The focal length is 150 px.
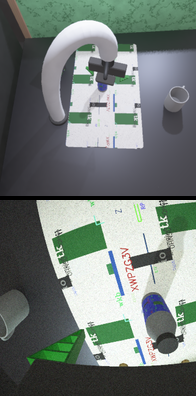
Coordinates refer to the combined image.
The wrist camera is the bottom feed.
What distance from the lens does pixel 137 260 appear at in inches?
11.25

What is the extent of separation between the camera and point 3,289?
38.1 centimetres

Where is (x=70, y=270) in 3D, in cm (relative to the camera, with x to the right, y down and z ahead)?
(-6.2, -5.9, 32.1)

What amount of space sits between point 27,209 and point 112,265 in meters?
0.244

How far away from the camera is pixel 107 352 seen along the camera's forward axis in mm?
392

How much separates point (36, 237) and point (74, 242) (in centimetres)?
9.7

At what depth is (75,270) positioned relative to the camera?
12.56 inches

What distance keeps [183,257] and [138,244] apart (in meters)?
0.098

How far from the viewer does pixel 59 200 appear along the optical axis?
0.268m

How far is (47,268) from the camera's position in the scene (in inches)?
13.03

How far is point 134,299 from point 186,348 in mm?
214

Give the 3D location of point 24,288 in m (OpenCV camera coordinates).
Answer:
(-0.194, -0.022, 0.364)

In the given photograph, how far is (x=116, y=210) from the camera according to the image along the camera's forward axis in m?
0.256

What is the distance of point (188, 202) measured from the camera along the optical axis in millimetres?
217
